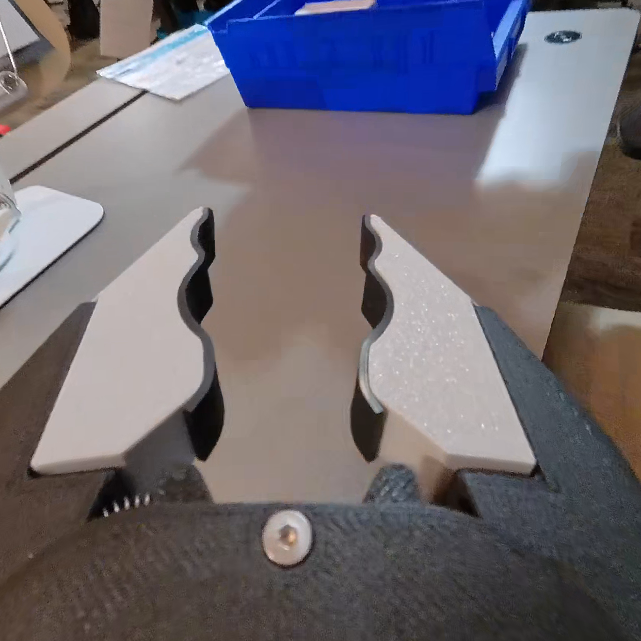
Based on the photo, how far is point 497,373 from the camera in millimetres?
81

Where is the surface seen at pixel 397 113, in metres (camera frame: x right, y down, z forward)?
(0.079, -0.211, 0.399)

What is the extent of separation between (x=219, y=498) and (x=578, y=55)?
1.654 ft

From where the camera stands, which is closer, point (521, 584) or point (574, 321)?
point (521, 584)

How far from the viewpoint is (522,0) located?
38.1 cm

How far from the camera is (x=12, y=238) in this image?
38.1cm

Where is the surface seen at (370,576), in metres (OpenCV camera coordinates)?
(0.005, 0.028, 0.053)

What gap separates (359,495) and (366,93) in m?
0.36

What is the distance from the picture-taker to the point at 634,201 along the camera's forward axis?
1215 millimetres

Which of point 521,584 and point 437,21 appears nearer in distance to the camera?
point 521,584

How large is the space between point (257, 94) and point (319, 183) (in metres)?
0.18

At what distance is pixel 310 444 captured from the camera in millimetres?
226

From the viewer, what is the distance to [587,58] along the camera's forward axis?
1.285 feet

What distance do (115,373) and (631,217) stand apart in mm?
1468

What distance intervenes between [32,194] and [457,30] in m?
0.46

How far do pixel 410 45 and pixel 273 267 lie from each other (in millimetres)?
229

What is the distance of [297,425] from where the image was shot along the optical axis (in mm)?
233

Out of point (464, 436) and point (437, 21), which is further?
point (437, 21)

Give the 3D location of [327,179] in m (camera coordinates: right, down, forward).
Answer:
(0.007, -0.127, 0.356)

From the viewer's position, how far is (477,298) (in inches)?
10.16

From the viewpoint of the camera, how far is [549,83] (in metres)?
0.38
